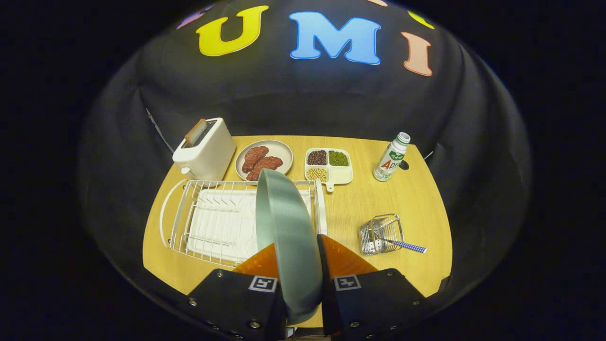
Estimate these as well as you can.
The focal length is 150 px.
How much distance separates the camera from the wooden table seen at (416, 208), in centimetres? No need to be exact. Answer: 41 cm
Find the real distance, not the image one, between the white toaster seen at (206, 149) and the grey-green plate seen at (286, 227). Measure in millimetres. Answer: 394 mm
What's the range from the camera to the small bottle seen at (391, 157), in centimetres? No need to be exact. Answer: 39 cm
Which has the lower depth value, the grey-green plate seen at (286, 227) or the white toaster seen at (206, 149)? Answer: the grey-green plate
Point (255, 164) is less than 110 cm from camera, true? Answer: yes
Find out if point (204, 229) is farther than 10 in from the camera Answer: yes
